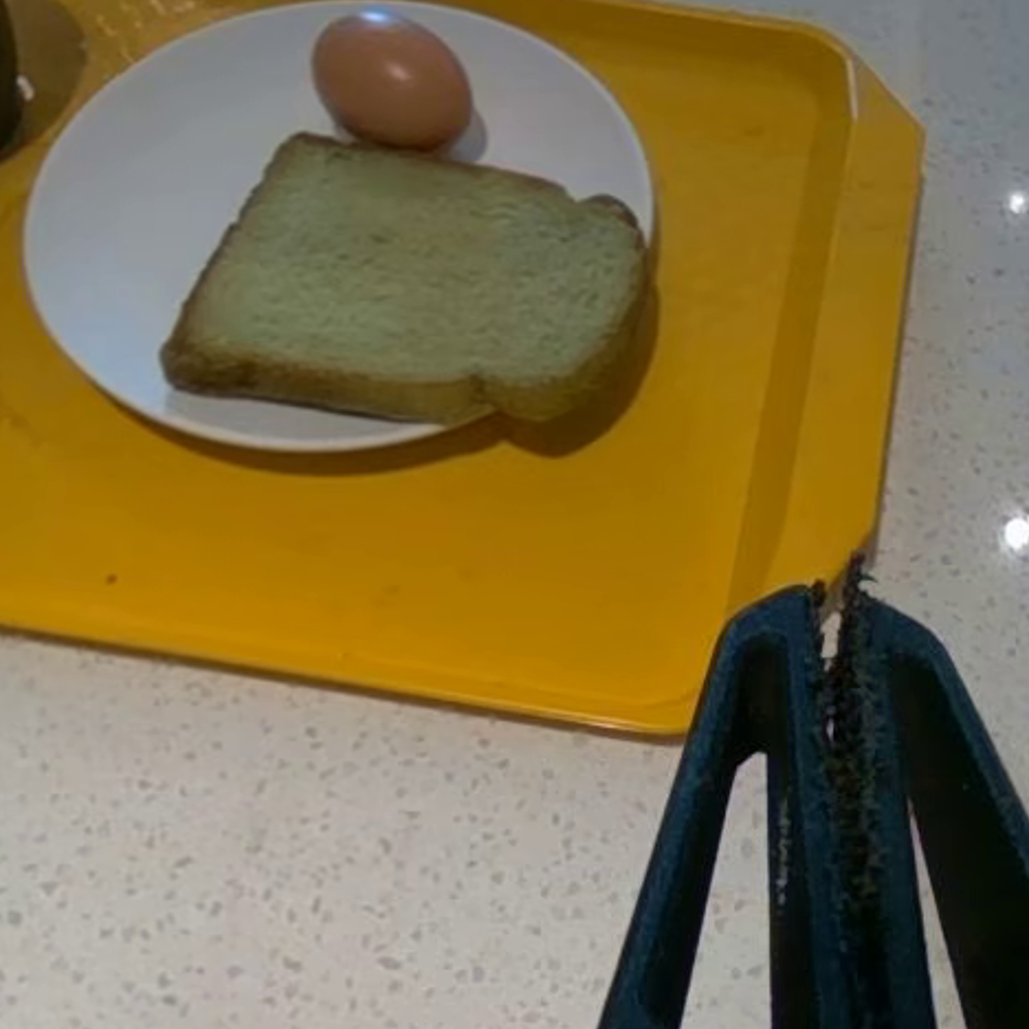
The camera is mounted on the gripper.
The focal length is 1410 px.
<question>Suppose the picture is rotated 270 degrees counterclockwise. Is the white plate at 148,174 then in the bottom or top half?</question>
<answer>top</answer>
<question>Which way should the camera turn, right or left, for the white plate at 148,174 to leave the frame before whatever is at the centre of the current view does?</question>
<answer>right</answer>
